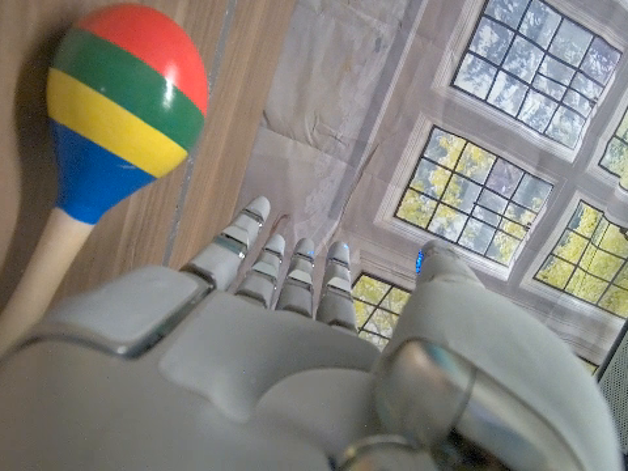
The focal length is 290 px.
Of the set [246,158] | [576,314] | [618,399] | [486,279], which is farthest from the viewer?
[618,399]

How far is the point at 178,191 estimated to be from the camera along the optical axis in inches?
11.03

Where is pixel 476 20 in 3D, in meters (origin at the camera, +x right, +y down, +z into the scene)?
(0.275, -0.335, 0.502)

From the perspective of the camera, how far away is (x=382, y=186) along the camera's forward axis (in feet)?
1.79

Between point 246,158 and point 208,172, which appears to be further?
point 246,158

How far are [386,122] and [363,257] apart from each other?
0.23 m

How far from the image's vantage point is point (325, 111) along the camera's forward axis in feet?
1.73

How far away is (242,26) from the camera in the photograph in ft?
1.02

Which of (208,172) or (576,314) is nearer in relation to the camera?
(208,172)

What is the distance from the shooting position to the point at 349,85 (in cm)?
52.1

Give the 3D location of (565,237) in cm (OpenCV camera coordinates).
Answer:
(51.3, 0.4, 59.2)

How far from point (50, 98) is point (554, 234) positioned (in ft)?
2.48

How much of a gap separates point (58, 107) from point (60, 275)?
0.07 m

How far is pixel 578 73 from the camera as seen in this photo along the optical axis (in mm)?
529

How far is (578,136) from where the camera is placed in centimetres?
55.1

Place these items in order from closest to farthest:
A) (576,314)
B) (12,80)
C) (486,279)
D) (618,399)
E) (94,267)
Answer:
(12,80) → (94,267) → (486,279) → (576,314) → (618,399)

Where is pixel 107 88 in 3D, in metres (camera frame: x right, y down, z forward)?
(-0.075, -0.050, 0.108)

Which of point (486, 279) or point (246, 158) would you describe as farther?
point (486, 279)

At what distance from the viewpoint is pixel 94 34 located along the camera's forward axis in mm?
108

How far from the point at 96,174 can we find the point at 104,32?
48 mm

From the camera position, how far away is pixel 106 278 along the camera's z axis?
206 millimetres

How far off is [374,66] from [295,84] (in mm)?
142

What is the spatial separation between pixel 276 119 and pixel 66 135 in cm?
44.9
